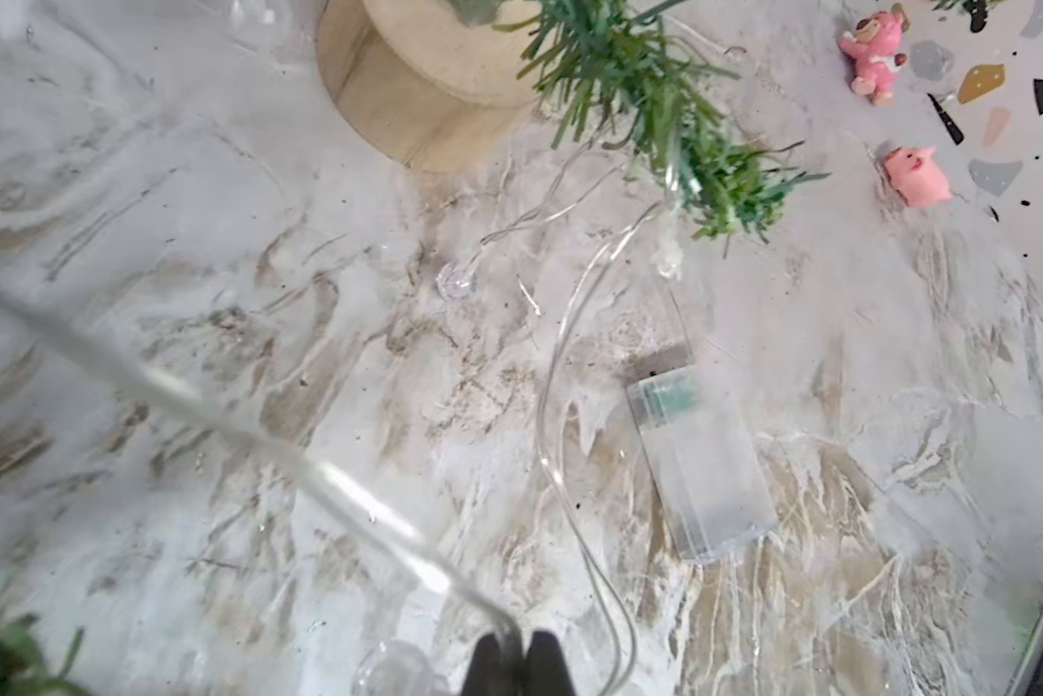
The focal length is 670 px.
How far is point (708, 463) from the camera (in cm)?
30.6
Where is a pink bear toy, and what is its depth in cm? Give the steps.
Location: (873, 43)
Edge pixels: (869, 17), (892, 99)
Span in the image = √((892 − 869)² + (99 − 17)²) = 85 px
True span ≈ 6.2 cm
Depth = focal length × true span ÷ span in the image = 670 × 6.2 ÷ 85 = 48.9 cm
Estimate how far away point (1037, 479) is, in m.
0.478
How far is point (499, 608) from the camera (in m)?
0.245
